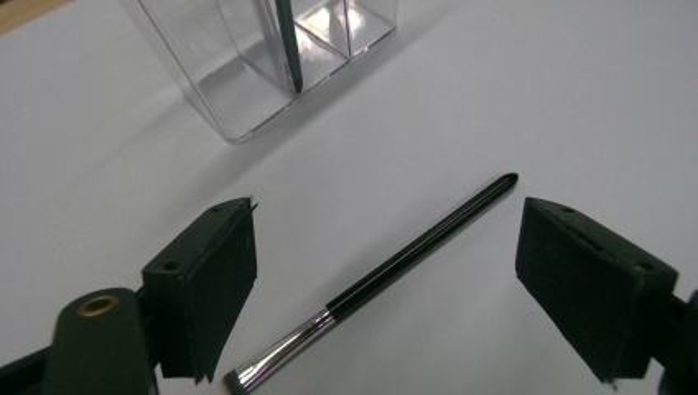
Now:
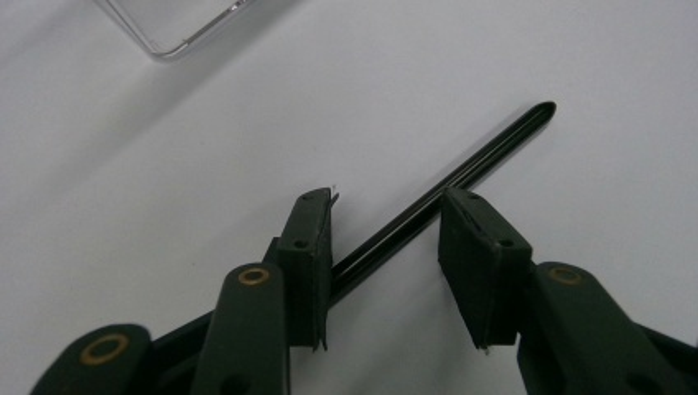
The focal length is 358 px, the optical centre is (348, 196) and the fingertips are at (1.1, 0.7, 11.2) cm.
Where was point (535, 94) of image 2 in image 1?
[504, 167]
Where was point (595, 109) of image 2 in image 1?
[549, 179]
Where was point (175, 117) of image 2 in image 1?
[241, 183]
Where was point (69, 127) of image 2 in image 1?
[167, 189]
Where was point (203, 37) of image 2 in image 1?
[263, 127]
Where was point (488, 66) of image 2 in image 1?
[468, 147]
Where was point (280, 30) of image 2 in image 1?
[319, 123]
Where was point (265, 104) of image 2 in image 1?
[306, 175]
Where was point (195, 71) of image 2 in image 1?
[256, 151]
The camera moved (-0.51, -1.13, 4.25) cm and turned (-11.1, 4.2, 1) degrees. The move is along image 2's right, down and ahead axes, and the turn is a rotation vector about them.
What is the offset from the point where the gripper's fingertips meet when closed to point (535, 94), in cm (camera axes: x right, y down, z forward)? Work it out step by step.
Match in image 1: (504, 167)
Lens distortion: small
Corrected for the turn = (504, 167) rotated by (11.1, -4.2, -1) degrees = (477, 94)
Shift in x = 477 − 535 = -58 px
Pixels from centre = 477 − 348 = 129 px
Depth = (focal length × move right − pixels from centre × move ahead) ÷ shift = (358 × (-0.51) − 129 × 4.25) ÷ (-58) = (-182.58 − 548.25) ÷ (-58) = -730.83 ÷ (-58) = 12.6 cm
Right of the camera = (x − centre x) × depth ÷ focal length = (535 − 348) × 12.6 ÷ 358 = 6.6 cm
Down from the camera = (y − centre y) × depth ÷ focal length = (94 − 196) × 12.6 ÷ 358 = -3.6 cm
Offset = (right, down, depth) − fingertips = (6.6, -3.6, 12.6) − (1.1, 0.7, 11.2) = (5.5, -4.3, 1.4) cm
Between the fingers? no
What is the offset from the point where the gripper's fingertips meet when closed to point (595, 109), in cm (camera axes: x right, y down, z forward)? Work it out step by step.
Match in image 1: (549, 179)
Lens distortion: small
Corrected for the turn = (549, 179) rotated by (11.1, -4.2, -1) degrees = (520, 107)
Shift in x = 520 − 595 = -75 px
Pixels from centre = 520 − 348 = 172 px
Depth = (focal length × move right − pixels from centre × move ahead) ÷ shift = (358 × (-0.51) − 172 × 4.25) ÷ (-75) = (-182.58 − 731) ÷ (-75) = -913.58 ÷ (-75) = 12.2 cm
Right of the camera = (x − centre x) × depth ÷ focal length = (595 − 348) × 12.2 ÷ 358 = 8.4 cm
Down from the camera = (y − centre y) × depth ÷ focal length = (109 − 196) × 12.2 ÷ 358 = -3.0 cm
Offset = (right, down, depth) − fingertips = (8.4, -3.0, 12.2) − (1.1, 0.7, 11.2) = (7.3, -3.7, 1.0) cm
Between the fingers? no
